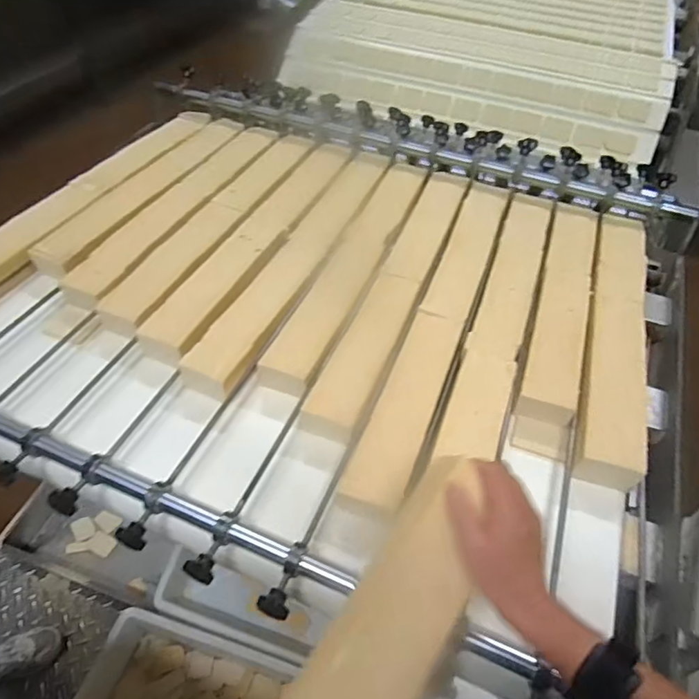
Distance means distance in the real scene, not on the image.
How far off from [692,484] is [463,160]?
1984 mm

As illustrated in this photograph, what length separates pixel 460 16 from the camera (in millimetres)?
1746

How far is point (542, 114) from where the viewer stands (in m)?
1.426

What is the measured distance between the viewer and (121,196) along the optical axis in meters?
1.029

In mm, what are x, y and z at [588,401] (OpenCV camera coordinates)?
(331, 72, 710)

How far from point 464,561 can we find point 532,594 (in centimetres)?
6.0

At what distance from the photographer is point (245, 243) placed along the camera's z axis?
3.088 ft

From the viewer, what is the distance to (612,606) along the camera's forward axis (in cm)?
57.9

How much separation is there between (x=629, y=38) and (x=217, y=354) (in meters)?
1.784

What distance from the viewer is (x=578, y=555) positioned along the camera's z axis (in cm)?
60.1

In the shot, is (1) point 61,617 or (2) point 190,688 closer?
(2) point 190,688

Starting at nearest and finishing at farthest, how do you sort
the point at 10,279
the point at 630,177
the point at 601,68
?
the point at 10,279 → the point at 630,177 → the point at 601,68

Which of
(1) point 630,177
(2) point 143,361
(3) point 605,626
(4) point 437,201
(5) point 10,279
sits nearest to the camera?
(3) point 605,626

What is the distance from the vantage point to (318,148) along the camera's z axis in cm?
114.4

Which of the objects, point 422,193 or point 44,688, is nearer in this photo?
point 422,193

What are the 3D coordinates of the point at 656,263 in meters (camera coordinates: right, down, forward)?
(0.657, -0.183, 1.101)

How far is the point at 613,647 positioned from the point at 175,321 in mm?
681

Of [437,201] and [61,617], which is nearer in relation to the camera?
[437,201]

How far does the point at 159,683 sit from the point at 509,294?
1.210 m

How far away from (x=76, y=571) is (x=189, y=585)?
359 millimetres

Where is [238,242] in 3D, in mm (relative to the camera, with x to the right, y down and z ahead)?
(-200, -193, 942)

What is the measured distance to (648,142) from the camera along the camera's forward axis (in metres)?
1.392

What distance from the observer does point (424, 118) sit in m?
1.335
